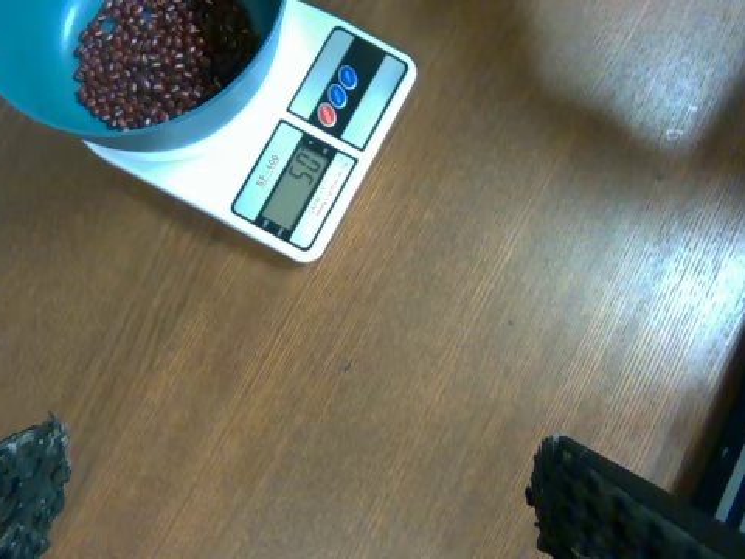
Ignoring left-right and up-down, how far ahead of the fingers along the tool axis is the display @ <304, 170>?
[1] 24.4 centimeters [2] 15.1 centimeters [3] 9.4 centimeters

1

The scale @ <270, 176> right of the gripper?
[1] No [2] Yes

1

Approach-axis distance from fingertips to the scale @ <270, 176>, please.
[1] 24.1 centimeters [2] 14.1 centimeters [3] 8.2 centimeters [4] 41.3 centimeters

1

